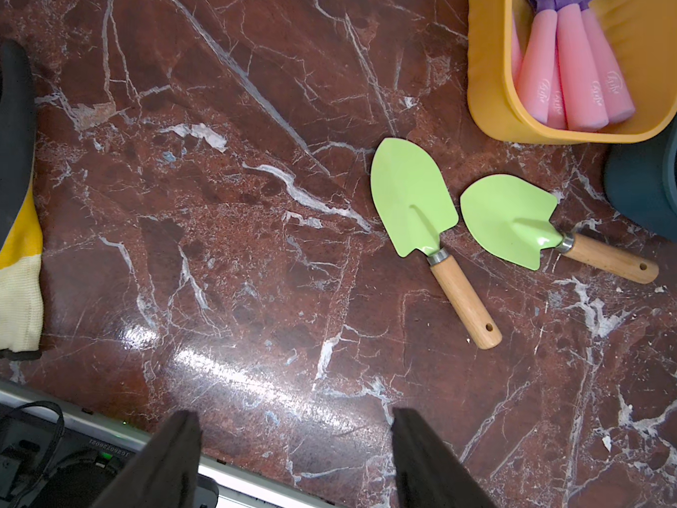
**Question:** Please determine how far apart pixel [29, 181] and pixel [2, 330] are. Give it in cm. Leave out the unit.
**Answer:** 10.9

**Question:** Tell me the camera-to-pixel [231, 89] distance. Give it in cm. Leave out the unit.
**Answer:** 27.0

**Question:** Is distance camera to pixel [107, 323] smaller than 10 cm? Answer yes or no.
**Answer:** No

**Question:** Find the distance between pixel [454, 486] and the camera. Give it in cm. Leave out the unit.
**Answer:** 7.1

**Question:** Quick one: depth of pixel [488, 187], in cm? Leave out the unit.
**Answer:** 33.7

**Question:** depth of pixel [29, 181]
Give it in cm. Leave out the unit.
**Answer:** 21.4

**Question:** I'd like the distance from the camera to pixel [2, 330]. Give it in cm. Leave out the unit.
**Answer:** 22.5

